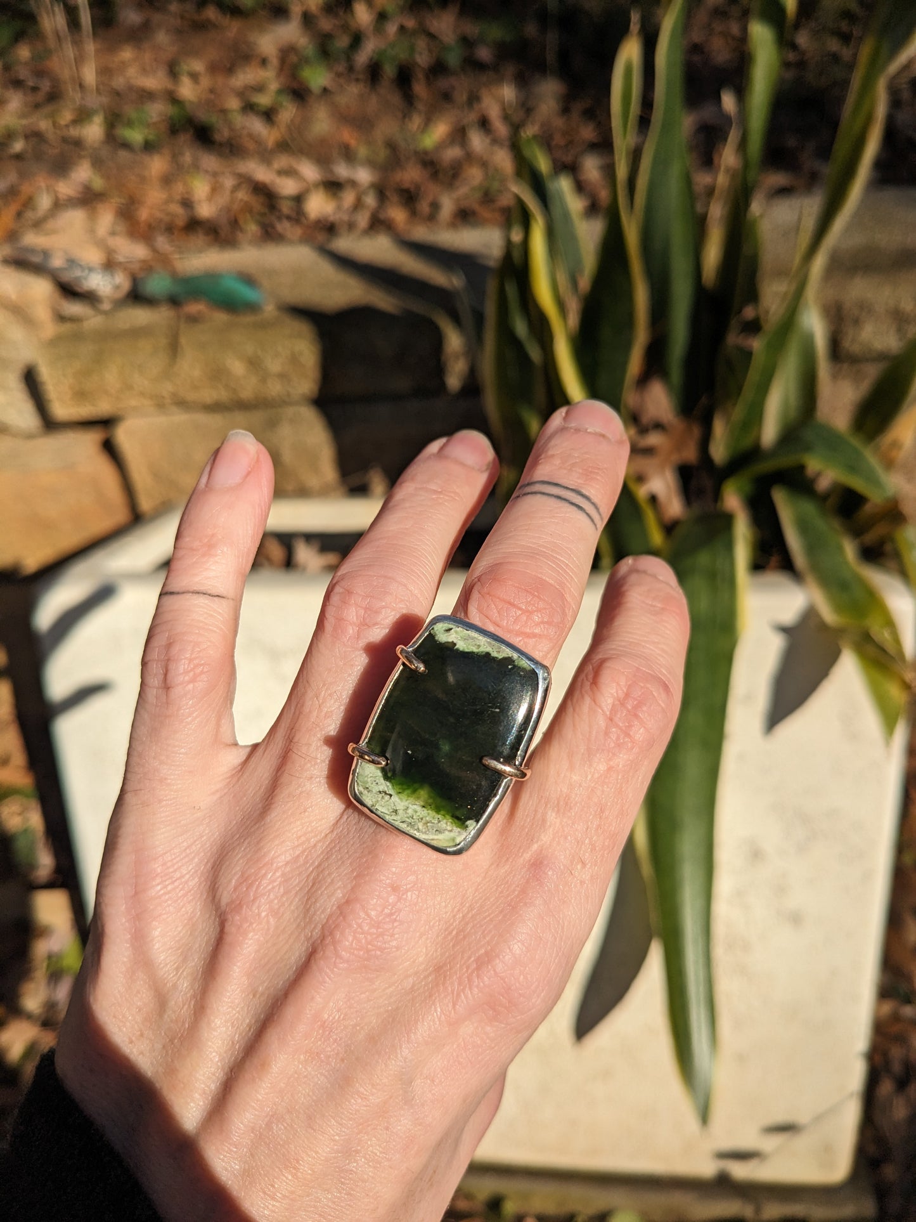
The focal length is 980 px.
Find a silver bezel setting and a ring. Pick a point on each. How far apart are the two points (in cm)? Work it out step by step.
Silver bezel setting: at (516, 761), depth ≈ 14.7 cm
Ring: at (449, 735), depth ≈ 14.8 cm
Gap in the image plane ≈ 1.1 cm
Depth gap = 14.8 − 14.7 = 0.1 cm
Straight-line distance = √(gap in the image plane² + depth gap²) = √(1.1² + 0.1²) = 1.1 cm
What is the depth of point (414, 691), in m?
0.150
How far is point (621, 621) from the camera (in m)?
0.172
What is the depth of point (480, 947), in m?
0.152
